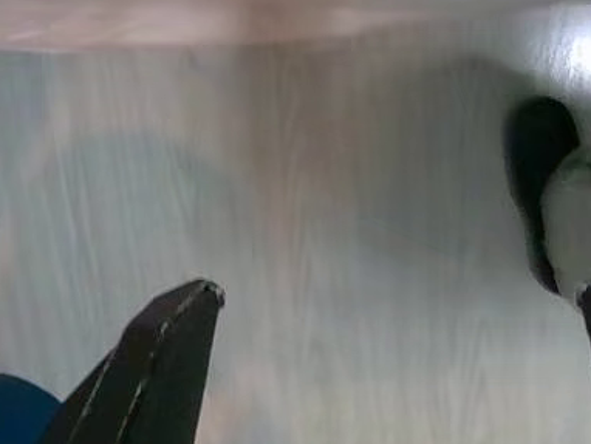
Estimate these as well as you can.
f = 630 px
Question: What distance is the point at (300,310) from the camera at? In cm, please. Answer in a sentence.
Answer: Its depth is about 64 centimeters.

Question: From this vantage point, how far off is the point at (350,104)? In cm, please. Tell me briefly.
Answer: Approximately 58 centimeters.

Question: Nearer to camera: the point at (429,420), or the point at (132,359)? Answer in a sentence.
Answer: The point at (132,359) is nearer.

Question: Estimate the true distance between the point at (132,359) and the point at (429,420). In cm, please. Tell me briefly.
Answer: Straight line: 61 centimeters.

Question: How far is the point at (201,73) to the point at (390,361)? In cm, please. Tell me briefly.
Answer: Roughly 34 centimeters in a straight line.

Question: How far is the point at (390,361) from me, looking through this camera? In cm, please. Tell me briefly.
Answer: Depth: 64 centimeters.

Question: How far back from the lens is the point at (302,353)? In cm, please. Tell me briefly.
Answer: 65 centimeters, roughly.

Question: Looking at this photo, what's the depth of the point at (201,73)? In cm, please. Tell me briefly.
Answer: Looks like 60 centimeters.

